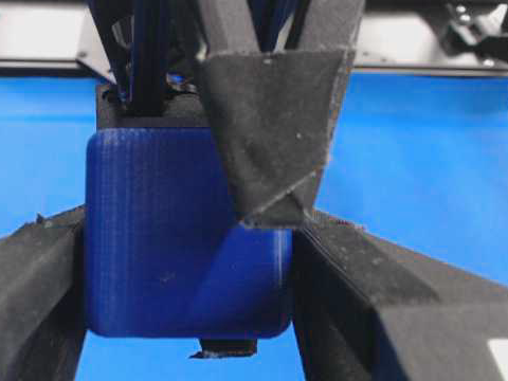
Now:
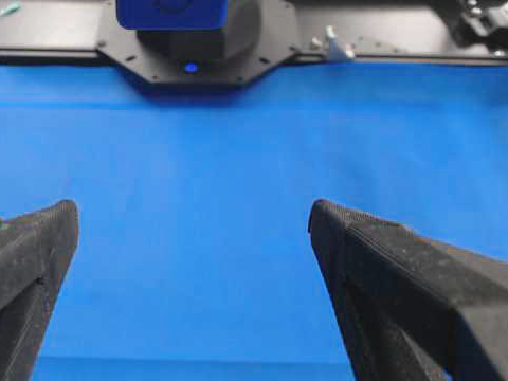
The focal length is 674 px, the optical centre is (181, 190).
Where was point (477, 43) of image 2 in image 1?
[466, 53]
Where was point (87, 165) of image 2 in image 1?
[67, 183]
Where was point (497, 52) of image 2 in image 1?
[487, 62]
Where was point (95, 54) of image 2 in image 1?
[77, 65]
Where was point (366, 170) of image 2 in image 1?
[354, 187]
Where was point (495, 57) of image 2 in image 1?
[485, 67]
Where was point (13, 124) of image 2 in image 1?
out of view
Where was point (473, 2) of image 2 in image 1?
[462, 9]
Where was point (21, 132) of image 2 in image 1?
out of view
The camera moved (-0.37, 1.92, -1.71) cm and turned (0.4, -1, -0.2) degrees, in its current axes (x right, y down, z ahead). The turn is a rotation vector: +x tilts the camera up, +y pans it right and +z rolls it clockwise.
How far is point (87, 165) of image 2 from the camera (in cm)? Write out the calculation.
Match in image 1: (67, 183)
Lens distortion: small
Corrected for the turn = (67, 183) rotated by (-0.4, 1, 0.2) degrees = (79, 187)
Parallax in y = 187 - 165 = 22 px
Pixels from centre = 187 - 190 = -3 px
Depth = (focal length · move down - pixels from centre · move ahead) / parallax = (674 · 1.92 - (-3) · (-1.71)) / 22 = (1294.08 - 5.13) / 22 = 1288.95 / 22 = 58.6 cm
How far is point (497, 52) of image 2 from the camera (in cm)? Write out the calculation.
Match in image 1: (487, 62)
Lens distortion: small
Corrected for the turn = (487, 62) rotated by (-0.4, 1, 0.2) degrees = (501, 67)
Parallax in y = 67 - 52 = 15 px
Pixels from centre = 67 - 190 = -123 px
Depth = (focal length · move down - pixels from centre · move ahead) / parallax = (674 · 1.92 - (-123) · (-1.71)) / 15 = (1294.08 - 210.33) / 15 = 1083.75 / 15 = 72.2 cm
